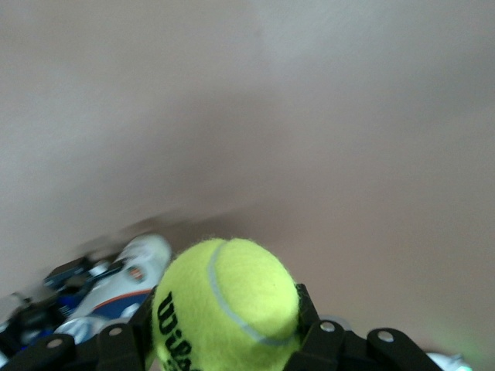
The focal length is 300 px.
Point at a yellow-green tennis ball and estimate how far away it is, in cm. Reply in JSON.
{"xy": [226, 301], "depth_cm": 11.2}
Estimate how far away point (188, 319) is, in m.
0.112
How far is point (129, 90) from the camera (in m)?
0.426
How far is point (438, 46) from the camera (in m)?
0.399
